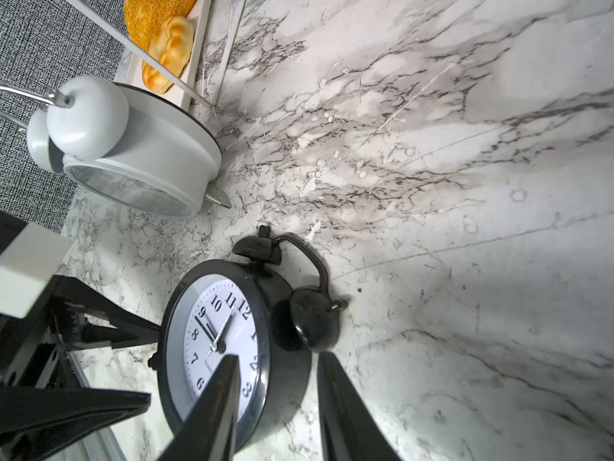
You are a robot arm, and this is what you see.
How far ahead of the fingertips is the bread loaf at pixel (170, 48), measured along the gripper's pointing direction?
34.4 cm.
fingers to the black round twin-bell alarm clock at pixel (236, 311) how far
7.5 cm.
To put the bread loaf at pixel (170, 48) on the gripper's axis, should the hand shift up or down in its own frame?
Up.
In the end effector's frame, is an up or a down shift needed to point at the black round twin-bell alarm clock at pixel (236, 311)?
Down.
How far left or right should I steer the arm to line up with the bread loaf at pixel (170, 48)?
Left by 14.8 cm.
